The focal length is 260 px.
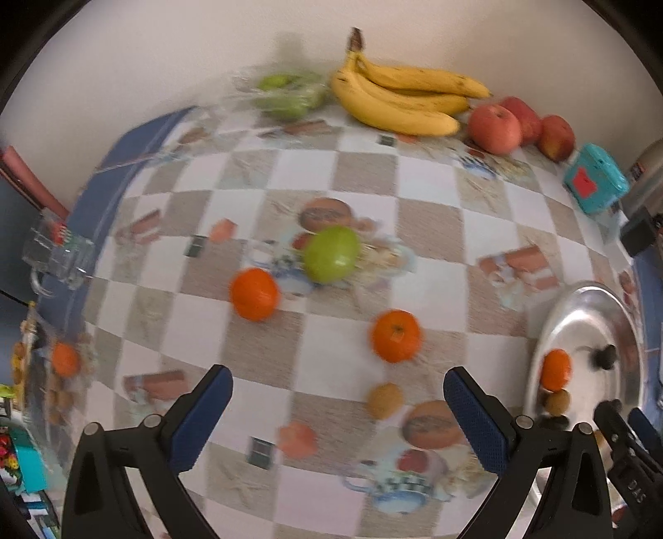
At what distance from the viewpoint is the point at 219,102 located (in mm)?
254

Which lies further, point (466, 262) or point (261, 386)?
point (466, 262)

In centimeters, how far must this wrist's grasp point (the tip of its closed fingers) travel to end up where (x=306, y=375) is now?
6.6

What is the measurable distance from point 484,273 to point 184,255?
0.293 m

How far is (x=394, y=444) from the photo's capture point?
163 millimetres

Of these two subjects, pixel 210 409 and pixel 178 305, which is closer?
pixel 210 409

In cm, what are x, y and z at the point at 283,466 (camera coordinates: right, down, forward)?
(-4.0, 13.5, 16.1)

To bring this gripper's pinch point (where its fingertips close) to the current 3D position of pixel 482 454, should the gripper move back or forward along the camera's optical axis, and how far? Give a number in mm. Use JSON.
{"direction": "back", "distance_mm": 65}

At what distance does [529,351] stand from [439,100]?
0.317 m

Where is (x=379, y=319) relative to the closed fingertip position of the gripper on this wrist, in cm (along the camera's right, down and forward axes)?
(3.1, -1.5, 4.5)

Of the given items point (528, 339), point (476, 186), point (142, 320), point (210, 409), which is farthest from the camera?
point (476, 186)

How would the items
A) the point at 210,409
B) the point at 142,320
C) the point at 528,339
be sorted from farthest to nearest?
the point at 142,320
the point at 528,339
the point at 210,409

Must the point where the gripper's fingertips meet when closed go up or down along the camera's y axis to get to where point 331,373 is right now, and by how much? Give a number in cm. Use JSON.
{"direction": "down", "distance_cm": 2.7}

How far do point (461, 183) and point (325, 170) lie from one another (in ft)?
0.489

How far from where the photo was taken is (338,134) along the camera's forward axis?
271 millimetres

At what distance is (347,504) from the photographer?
0.147 m

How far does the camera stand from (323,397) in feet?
0.589

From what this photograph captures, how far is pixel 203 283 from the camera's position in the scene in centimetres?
21.7

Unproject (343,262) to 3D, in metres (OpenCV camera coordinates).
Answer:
(0.006, -0.022, 0.186)

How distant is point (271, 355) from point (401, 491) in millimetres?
153

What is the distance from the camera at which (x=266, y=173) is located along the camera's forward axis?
25.4 cm

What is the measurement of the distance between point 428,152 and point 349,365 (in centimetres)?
24.9

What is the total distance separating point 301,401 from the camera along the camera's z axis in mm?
179

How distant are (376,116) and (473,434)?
0.319m

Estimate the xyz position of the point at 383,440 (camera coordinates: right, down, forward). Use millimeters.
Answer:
(36, 111, 165)

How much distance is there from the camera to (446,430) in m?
0.163

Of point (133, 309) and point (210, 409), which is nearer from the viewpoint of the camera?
point (210, 409)
